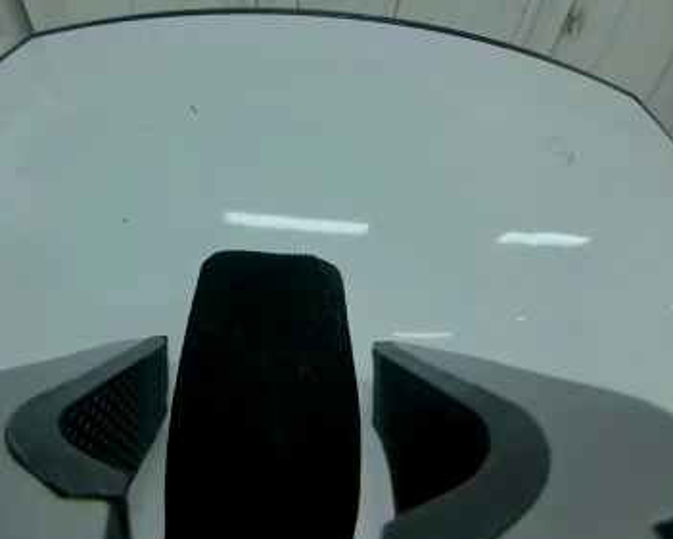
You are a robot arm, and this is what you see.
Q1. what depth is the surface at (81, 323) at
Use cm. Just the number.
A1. 11.1

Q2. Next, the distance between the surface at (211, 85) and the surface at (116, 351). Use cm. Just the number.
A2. 22.3

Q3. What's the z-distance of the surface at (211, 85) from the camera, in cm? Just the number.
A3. 19.7

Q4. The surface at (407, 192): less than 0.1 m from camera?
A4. No.

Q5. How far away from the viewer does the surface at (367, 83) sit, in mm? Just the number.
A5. 228

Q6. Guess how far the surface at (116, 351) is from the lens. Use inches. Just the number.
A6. 3.2

